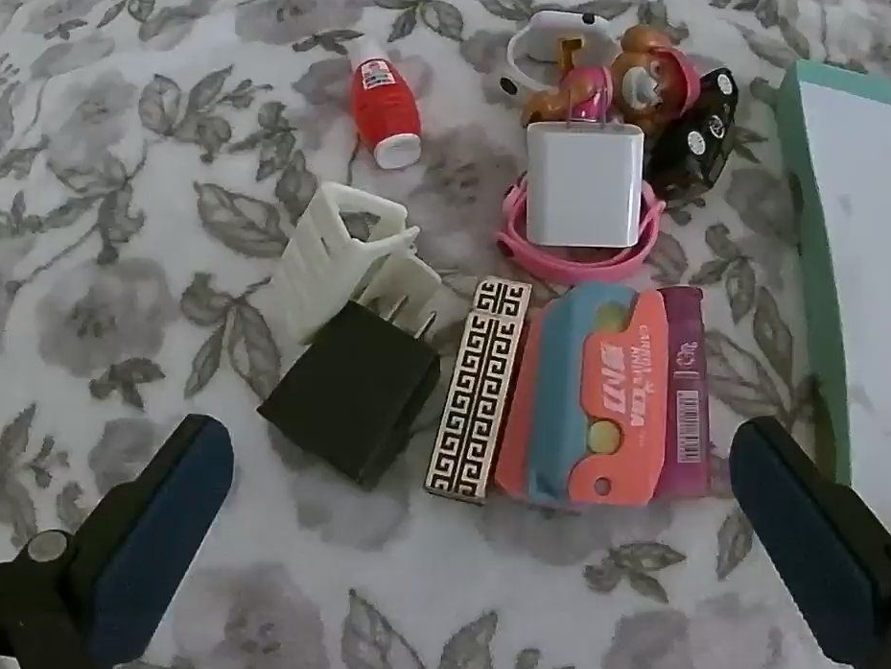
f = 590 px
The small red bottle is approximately 1 inch in width.
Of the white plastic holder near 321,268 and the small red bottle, the white plastic holder is taller.
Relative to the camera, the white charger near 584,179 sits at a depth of 8 inches.
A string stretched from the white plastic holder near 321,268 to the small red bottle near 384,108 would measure 3 inches.
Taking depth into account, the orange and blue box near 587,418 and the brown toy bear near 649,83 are 5 inches apart.
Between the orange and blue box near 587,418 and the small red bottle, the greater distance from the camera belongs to the small red bottle.
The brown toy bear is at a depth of 9 inches.
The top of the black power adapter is 1 inch above the table.
